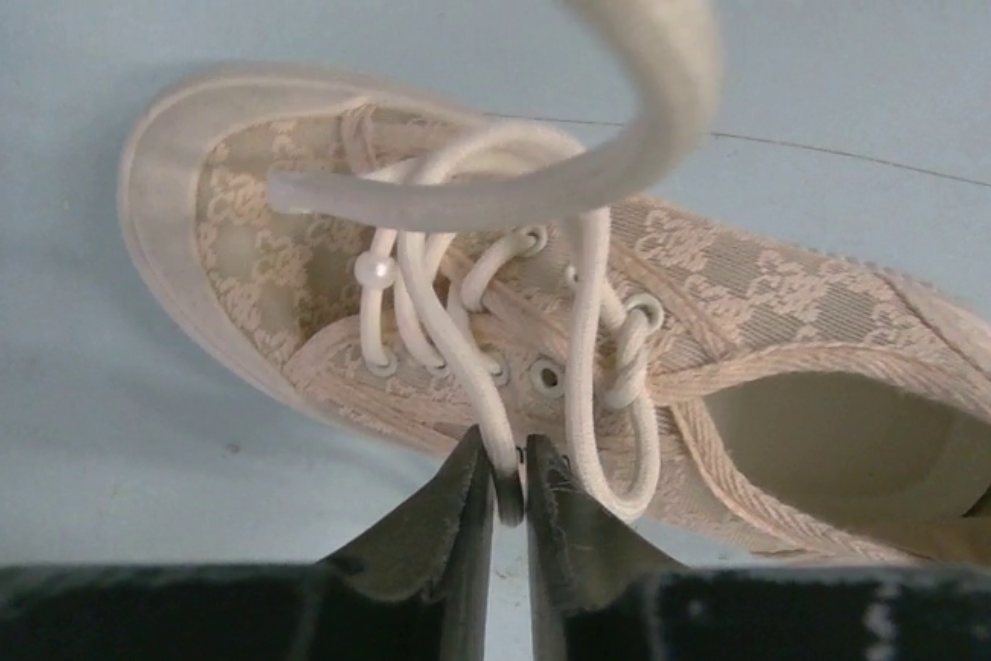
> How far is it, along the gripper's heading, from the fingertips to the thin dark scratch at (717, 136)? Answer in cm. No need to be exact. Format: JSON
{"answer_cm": 9}
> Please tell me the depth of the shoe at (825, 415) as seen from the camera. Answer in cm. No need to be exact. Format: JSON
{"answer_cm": 15}
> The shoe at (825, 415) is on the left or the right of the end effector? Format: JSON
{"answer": "right"}
